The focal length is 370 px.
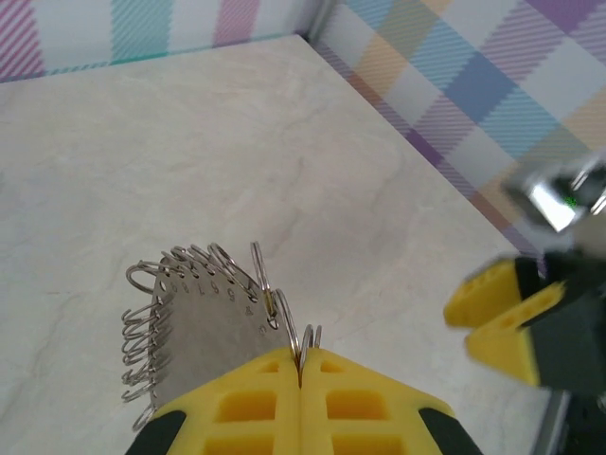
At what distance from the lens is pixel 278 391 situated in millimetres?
70

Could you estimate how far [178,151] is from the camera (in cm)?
46.1

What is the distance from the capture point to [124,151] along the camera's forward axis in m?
0.431

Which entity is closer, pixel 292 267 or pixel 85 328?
pixel 85 328

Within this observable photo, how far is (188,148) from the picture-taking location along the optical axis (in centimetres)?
47.1

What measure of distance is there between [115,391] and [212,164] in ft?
0.906

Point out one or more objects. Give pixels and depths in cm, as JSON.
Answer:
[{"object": "flat grey disc", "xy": [204, 321], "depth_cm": 13.1}]

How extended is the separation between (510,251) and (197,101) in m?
0.557

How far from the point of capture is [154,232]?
15.38 inches

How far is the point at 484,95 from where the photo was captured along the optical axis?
2.088ft

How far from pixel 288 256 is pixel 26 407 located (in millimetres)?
273

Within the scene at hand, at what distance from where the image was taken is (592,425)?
1.541ft

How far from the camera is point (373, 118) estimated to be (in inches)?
26.75

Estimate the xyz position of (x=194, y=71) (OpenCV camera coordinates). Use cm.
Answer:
(-15.5, -23.5, 55.4)

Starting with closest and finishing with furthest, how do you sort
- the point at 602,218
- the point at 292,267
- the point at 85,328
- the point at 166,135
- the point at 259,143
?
the point at 602,218, the point at 85,328, the point at 292,267, the point at 166,135, the point at 259,143

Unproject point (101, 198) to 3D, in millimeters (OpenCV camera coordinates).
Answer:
(-205, -32, 387)

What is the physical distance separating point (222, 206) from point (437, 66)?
19.23 inches

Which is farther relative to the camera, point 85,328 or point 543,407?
point 543,407
